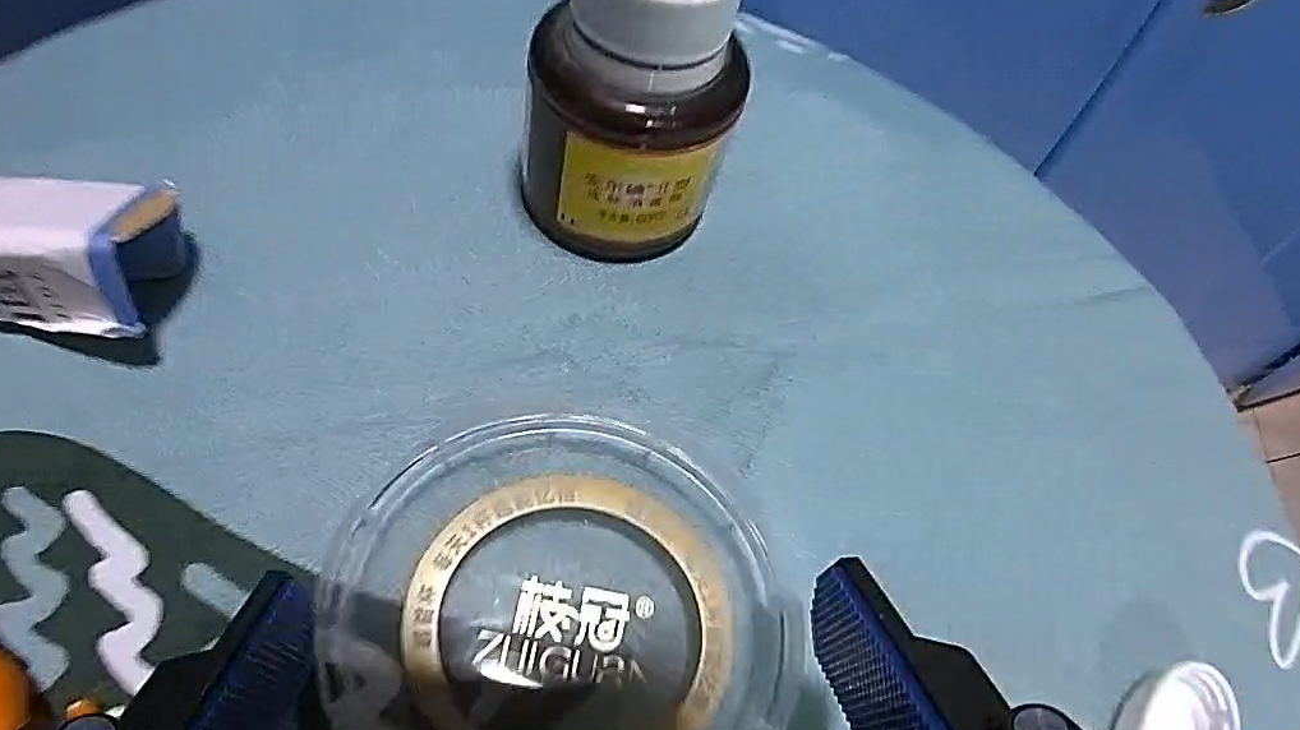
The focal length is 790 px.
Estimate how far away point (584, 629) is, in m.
0.133
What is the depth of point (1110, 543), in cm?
14.8
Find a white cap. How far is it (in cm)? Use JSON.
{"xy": [1181, 710], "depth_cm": 12.0}
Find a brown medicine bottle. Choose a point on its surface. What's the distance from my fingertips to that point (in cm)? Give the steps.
Where the fingertips would meet: pixel (569, 581), depth ≈ 12.9 cm
Brown medicine bottle: pixel (635, 111), depth ≈ 13.0 cm
Forward = object depth - fingertip depth = 13.0 - 12.9 = 0.1 cm
Right of the fingertips ≈ 1.1 cm
Down from the fingertips ≈ -8.0 cm
Straight-line distance = sqrt(forward^2 + right^2 + down^2) = sqrt(0.1^2 + 1.1^2 + (-8.0)^2) = 8.1 cm
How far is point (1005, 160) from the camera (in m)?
0.203
